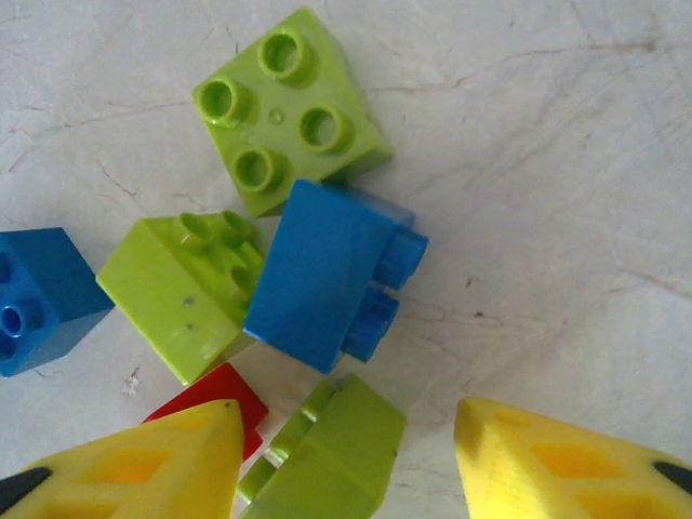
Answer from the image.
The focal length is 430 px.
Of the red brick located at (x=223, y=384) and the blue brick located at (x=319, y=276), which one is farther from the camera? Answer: That would be the red brick.
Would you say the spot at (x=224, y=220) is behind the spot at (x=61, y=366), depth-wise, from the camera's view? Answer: No.
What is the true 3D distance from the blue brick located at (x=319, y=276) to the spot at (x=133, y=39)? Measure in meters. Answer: About 0.093 metres apart.
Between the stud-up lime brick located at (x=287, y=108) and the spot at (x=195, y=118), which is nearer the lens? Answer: The stud-up lime brick located at (x=287, y=108) is the nearer one.
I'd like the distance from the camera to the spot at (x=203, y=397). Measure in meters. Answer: I'd estimate 0.107 metres.
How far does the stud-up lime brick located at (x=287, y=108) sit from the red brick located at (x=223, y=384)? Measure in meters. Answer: Somewhere around 0.073 metres.
